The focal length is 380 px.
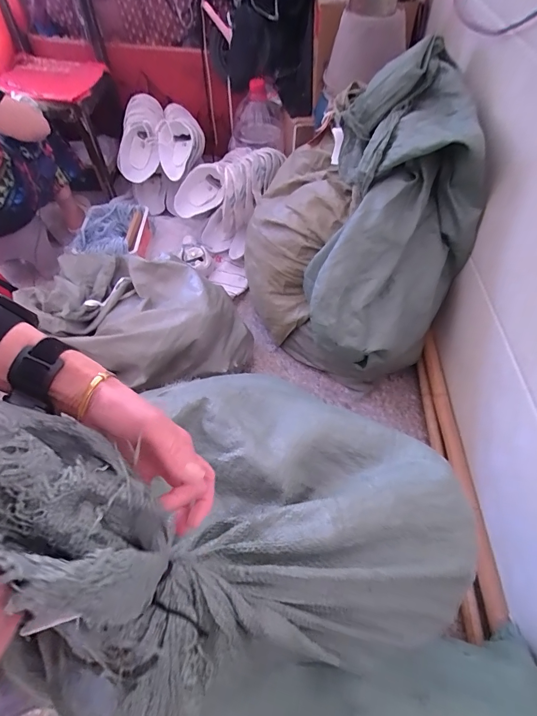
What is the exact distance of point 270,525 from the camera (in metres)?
0.437

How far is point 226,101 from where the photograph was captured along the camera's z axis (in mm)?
1526

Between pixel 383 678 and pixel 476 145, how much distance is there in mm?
1067

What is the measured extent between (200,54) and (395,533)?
5.518 feet

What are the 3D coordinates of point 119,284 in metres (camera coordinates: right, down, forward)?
(-0.470, -0.233, 1.208)

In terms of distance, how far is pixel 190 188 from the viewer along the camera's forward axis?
1.491 m

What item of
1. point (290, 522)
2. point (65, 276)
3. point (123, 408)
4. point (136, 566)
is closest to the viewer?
point (136, 566)

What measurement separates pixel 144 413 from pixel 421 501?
34.0 centimetres

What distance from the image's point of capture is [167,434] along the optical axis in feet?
0.983

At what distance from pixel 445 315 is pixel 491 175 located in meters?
0.400

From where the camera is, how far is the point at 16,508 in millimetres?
243

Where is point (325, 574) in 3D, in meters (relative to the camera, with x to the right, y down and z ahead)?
(0.057, 0.216, 0.383)

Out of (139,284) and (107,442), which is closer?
(107,442)

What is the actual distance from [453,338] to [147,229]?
1.196 meters

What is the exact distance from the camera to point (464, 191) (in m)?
0.985

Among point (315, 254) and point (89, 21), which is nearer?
point (315, 254)

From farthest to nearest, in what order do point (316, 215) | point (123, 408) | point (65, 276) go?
1. point (65, 276)
2. point (316, 215)
3. point (123, 408)

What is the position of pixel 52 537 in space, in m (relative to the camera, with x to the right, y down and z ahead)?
(-0.140, 0.116, 0.248)

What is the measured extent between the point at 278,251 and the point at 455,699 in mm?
1081

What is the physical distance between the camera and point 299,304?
1253mm

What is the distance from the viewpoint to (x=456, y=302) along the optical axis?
1.127m

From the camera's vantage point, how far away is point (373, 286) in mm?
1017

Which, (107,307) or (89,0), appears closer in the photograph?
(107,307)
